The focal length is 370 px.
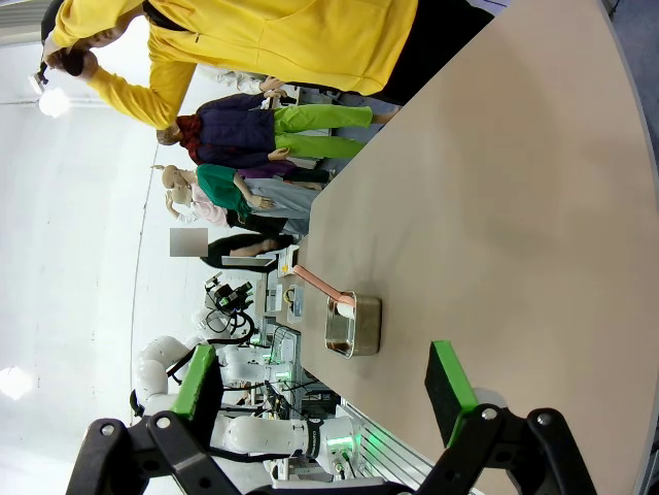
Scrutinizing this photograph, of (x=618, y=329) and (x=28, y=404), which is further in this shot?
(x=28, y=404)

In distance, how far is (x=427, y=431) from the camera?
0.482m

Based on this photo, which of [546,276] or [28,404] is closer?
[546,276]

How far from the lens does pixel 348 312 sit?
0.736m

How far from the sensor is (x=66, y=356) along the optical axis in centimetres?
367.3

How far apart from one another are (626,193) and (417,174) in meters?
0.392

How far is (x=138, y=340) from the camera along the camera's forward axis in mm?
3955

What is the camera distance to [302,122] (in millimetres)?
2699

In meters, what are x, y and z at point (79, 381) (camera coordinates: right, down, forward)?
(-3.106, 1.577, 3.714)

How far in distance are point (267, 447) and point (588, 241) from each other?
39.29 inches

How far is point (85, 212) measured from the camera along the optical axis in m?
3.808

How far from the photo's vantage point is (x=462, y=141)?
48.6 centimetres

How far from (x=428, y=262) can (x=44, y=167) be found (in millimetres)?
4955

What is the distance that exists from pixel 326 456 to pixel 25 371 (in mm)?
4664

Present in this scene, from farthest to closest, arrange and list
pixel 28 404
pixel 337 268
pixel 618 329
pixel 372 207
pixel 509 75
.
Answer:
1. pixel 28 404
2. pixel 337 268
3. pixel 372 207
4. pixel 509 75
5. pixel 618 329

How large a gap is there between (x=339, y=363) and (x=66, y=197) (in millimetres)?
4417

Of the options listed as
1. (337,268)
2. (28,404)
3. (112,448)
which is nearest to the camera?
(112,448)

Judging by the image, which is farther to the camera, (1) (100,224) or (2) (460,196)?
(1) (100,224)

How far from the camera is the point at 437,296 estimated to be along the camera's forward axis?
514 millimetres

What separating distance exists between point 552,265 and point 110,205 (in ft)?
15.123

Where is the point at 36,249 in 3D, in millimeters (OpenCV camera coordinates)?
(-3608, -55, 3586)

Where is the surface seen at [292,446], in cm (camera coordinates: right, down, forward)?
(-11.3, 57.8, 102.0)

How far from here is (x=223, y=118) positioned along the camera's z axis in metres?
2.542
